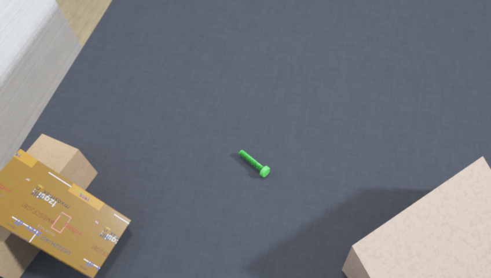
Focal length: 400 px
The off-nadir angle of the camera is 34°.
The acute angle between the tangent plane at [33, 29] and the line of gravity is 0°.
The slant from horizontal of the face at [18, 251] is 90°.
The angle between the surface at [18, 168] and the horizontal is 39°.
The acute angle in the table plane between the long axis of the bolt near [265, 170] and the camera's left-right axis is 45°.
